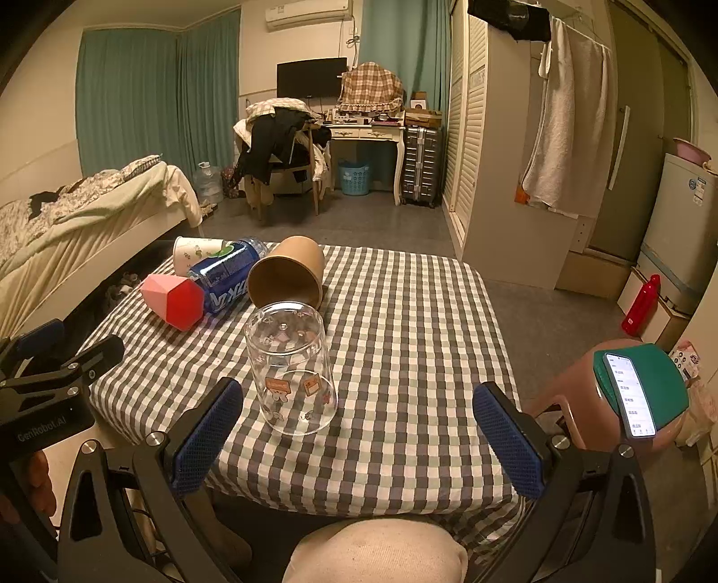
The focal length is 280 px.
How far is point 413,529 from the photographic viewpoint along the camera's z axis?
0.152m

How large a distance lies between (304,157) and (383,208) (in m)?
0.803

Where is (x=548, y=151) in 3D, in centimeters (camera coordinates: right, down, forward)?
(84.7, -66.8, 88.5)

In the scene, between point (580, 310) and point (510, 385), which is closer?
point (510, 385)

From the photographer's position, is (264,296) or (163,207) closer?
(264,296)

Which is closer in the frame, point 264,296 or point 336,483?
point 336,483

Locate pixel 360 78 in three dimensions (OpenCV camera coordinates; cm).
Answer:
(1.3, -206.5, 195.3)

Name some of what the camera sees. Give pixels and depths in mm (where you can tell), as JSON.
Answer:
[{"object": "red bottle", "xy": [642, 305]}, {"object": "phone", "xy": [626, 395]}, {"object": "clear glass cup", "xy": [292, 368]}, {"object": "checked tablecloth", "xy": [404, 359], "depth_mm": 285}]

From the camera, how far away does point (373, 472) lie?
185mm

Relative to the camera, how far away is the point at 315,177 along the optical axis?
72.23 inches

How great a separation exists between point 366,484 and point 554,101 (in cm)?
142.8

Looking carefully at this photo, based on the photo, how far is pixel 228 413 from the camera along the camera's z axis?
0.089 metres

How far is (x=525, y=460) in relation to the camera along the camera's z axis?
6.0cm

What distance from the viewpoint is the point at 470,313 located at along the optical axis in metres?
0.345

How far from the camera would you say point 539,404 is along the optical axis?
43.3 cm

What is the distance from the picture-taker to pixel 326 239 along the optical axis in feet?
5.680

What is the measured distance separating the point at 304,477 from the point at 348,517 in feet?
0.219

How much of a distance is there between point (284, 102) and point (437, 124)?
1.289m
